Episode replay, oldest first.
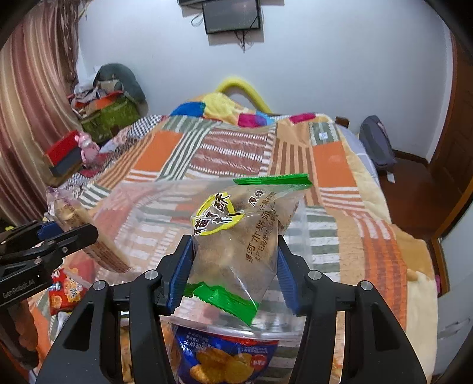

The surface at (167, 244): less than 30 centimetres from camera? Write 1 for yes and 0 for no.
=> 1
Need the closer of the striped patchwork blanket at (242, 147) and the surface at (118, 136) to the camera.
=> striped patchwork blanket at (242, 147)
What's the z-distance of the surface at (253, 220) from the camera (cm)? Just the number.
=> 10.7
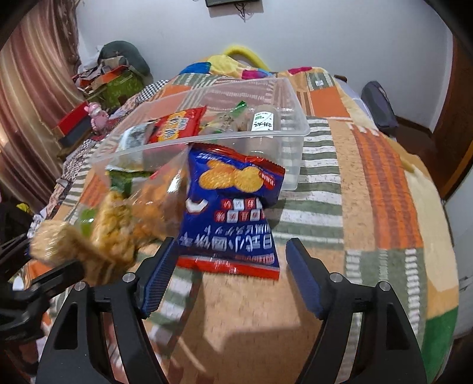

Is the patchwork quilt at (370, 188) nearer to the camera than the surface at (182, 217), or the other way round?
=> surface at (182, 217)
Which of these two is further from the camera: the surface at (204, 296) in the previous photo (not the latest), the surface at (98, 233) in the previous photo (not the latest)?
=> surface at (98, 233) in the previous photo (not the latest)
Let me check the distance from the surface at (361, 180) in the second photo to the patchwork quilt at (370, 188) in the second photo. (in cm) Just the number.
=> 1.4
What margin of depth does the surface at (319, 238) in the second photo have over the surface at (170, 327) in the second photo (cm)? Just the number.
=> 3.0
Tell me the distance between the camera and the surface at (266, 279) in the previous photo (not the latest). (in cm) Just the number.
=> 10.2
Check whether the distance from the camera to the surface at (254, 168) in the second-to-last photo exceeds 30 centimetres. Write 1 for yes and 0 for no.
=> 1
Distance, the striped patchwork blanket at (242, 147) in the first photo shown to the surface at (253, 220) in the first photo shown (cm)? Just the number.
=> 40.3
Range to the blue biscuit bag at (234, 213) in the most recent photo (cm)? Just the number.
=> 12.3
